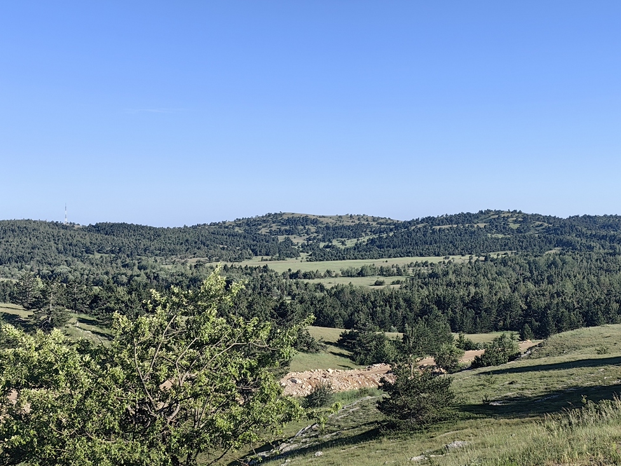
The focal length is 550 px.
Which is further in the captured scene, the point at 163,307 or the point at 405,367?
the point at 405,367

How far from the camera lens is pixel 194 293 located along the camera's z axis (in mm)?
10766

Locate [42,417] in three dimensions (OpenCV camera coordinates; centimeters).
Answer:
(-390, 272, 833)

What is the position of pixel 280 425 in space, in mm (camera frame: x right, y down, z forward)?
(-500, 3392, 9653)

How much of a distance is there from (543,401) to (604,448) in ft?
55.5

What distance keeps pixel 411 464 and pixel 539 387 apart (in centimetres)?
1918

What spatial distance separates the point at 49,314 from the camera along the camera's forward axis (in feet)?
254

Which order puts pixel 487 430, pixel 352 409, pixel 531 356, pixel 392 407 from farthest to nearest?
pixel 531 356 → pixel 352 409 → pixel 392 407 → pixel 487 430

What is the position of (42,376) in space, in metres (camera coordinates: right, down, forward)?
(-4.23, 2.30, 9.05)

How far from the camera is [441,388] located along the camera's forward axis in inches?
1115

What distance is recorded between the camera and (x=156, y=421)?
30.6 ft

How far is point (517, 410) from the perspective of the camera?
26.0 metres

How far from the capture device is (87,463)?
787 centimetres

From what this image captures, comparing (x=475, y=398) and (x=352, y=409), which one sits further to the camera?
(x=352, y=409)

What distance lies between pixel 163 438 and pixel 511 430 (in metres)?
15.6

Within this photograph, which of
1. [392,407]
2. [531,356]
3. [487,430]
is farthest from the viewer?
[531,356]

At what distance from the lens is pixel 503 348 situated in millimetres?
65058

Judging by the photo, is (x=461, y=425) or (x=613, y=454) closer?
(x=613, y=454)

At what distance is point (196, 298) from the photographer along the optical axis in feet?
34.9

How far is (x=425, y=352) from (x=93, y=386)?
70551 mm

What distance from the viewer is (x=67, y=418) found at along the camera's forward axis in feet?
28.1

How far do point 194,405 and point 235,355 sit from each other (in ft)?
4.07

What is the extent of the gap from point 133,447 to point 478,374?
43919 mm
